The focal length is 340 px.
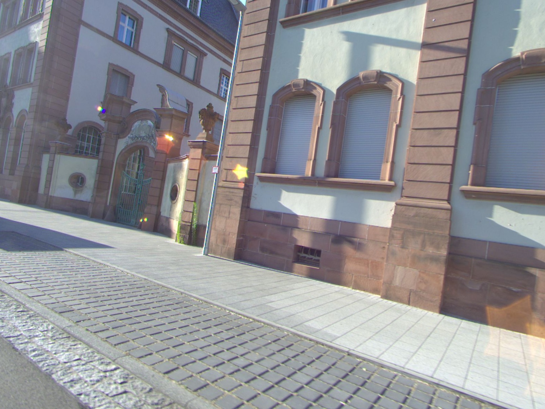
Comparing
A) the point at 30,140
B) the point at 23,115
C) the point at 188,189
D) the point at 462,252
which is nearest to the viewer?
the point at 462,252

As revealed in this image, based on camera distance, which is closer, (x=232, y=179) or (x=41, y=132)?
(x=232, y=179)

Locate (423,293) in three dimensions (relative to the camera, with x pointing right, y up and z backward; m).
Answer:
(3.02, -1.71, -6.54)

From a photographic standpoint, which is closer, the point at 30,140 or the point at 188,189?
the point at 188,189

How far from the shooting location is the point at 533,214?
5.86m

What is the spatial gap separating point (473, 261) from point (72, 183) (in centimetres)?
1896

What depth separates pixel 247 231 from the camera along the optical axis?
966 centimetres

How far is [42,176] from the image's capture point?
19489 millimetres

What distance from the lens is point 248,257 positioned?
31.3 ft

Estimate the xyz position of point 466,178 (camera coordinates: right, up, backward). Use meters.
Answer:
(3.88, 0.49, -6.57)

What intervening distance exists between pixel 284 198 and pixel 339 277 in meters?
2.54

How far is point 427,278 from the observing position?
654 cm

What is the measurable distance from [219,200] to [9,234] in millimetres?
5633

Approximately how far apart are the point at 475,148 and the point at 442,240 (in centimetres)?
186

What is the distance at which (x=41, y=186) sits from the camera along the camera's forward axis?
766 inches

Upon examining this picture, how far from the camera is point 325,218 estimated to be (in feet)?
27.3

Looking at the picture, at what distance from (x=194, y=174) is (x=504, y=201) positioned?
9.09 metres

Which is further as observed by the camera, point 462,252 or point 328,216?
point 328,216

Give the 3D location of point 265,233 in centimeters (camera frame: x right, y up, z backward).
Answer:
(-17, -76, -927)

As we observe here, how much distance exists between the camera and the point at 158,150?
14.6 metres

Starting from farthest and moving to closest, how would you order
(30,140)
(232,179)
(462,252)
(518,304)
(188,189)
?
(30,140), (188,189), (232,179), (462,252), (518,304)

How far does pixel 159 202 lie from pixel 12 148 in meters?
13.5

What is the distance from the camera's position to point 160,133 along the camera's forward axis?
14.6 m
